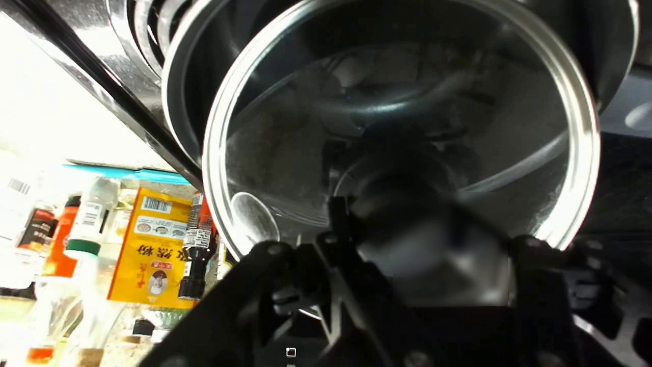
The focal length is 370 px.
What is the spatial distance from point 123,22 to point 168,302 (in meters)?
0.424

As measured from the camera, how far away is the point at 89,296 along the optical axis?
53.7 centimetres

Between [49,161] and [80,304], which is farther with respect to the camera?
[80,304]

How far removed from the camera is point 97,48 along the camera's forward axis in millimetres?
264

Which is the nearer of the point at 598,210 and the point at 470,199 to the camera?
the point at 470,199

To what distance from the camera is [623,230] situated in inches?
20.70

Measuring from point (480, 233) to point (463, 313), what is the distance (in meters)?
0.045

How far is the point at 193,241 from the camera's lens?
546mm

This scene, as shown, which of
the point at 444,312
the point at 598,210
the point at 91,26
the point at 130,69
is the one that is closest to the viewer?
the point at 444,312

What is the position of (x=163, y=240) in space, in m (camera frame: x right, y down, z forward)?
(-0.251, 0.086, 0.569)

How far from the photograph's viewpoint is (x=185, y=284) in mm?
528

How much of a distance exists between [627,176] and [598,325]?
1.215 ft

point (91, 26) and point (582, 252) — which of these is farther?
point (91, 26)

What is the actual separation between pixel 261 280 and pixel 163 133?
0.975ft

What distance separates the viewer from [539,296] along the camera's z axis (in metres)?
0.090

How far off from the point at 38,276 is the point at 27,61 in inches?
15.18

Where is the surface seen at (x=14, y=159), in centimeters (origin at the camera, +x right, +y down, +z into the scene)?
(-42.1, -3.4, 50.2)

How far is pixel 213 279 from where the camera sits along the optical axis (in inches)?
24.44

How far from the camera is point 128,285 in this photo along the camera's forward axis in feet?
1.734

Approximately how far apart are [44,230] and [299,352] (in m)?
0.484

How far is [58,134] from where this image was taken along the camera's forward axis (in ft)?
1.477

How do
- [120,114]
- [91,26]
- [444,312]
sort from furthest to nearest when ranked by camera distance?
[120,114], [91,26], [444,312]

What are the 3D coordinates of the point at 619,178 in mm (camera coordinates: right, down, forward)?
(313, -7, 402)
